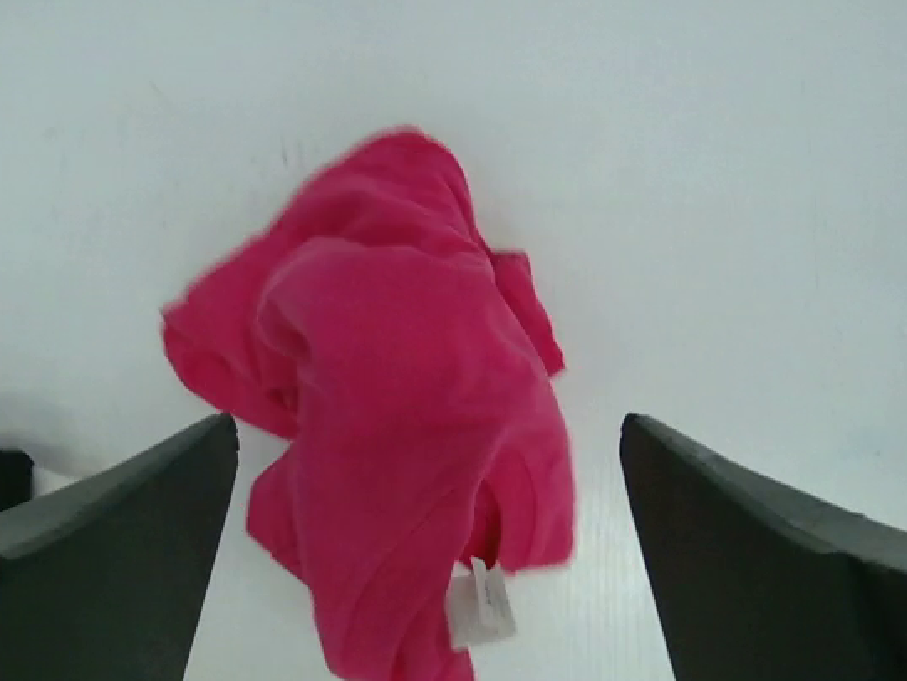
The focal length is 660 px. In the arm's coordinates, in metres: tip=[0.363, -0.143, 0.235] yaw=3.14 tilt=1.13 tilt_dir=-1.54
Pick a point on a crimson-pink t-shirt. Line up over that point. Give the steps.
Crimson-pink t-shirt: pixel (398, 426)
Spot straight below the gripper: (458, 481)
Error right in the picture ≈ -0.017 m
Error up in the picture ≈ 0.012 m
Picture right, in the arm's axes = (cos(yaw), sin(yaw)) = (cos(3.14), sin(3.14)) = (-1.000, 0.002)
Picture up, in the arm's axes = (-sin(yaw), cos(yaw)) = (-0.002, -1.000)
Move = error right × picture right + error up × picture up = -0.017 × (-1.000, 0.002) + 0.012 × (-0.002, -1.000) = (0.017, -0.012) m
Target = tip + move = (0.363, -0.143) + (0.017, -0.012) = (0.380, -0.155) m
Length of the move = √(0.017² + (-0.012)²) = 0.021 m
Lined up before the move (within 0.02 m)? 0.021 ≥ 0.02, so no
